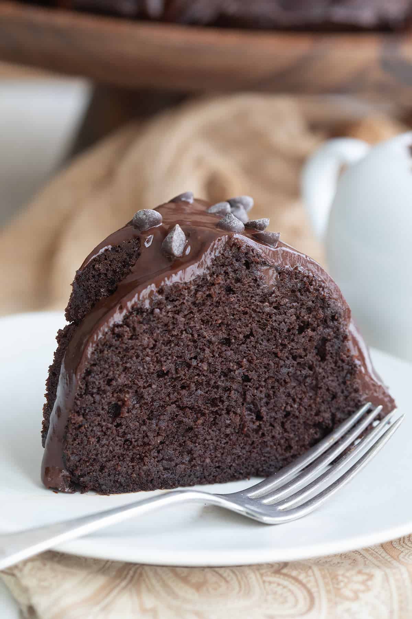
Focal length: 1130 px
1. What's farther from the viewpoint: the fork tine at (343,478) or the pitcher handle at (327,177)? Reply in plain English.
Comparing the fork tine at (343,478) with the pitcher handle at (327,177), the object at greater depth is the pitcher handle.
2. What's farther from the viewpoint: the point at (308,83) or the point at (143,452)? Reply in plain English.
Comparing the point at (308,83) with the point at (143,452), the object at greater depth is the point at (308,83).
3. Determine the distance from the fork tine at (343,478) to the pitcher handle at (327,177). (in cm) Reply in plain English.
In the real scene, the fork tine at (343,478) and the pitcher handle at (327,177) are separated by 18.9 centimetres, point to point.
